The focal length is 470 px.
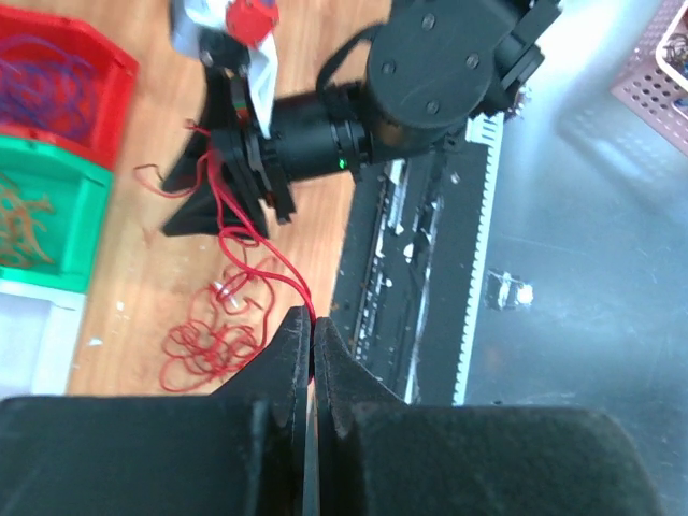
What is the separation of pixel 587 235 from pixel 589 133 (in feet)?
0.45

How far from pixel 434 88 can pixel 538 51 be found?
0.401 feet

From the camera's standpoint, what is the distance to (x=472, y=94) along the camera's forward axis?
0.22m

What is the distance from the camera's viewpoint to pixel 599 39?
0.65 m

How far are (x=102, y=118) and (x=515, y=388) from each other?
523mm

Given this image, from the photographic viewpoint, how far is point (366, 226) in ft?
1.75

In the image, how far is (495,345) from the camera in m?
0.54

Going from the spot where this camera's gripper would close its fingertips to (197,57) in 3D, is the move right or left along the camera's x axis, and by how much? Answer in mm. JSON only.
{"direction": "left", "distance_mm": 62}

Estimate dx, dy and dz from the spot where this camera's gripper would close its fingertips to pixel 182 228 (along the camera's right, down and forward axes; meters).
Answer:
(-0.108, -0.042, 0.183)

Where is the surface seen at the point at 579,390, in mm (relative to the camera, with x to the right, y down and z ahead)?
(275, 156, 557)

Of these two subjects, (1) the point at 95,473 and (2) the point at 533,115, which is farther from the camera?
(2) the point at 533,115

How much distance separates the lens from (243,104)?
25.7 cm

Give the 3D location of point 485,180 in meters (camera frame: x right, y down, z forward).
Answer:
(0.168, -0.093, 0.569)

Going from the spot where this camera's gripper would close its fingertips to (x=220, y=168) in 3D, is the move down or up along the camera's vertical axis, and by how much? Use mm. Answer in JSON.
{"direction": "up", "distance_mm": 72}

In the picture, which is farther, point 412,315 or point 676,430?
point 676,430

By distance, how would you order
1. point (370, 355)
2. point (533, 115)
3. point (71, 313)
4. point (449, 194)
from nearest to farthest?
point (71, 313) → point (370, 355) → point (449, 194) → point (533, 115)

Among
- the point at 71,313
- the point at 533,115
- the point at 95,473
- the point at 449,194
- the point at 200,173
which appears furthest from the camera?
the point at 533,115

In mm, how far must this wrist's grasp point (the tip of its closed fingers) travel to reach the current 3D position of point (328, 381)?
61

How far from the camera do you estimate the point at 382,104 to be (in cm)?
21.7

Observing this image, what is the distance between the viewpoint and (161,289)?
46.5cm

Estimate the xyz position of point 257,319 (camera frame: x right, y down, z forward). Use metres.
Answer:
(-0.092, 0.065, 0.484)

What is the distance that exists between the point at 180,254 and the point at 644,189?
585 mm

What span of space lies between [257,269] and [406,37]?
317 millimetres

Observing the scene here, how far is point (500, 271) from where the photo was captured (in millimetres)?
556

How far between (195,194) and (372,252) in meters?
0.26

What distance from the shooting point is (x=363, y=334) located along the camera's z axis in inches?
20.09
